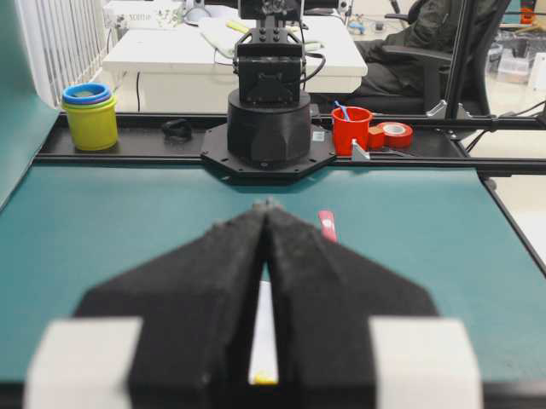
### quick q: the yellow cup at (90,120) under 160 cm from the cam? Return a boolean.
True

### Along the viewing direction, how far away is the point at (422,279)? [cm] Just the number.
56.7

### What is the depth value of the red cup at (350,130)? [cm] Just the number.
79.6

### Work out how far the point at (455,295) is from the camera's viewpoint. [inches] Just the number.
21.7

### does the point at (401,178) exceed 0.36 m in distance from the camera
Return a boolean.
True

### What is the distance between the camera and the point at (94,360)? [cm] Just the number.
5.6

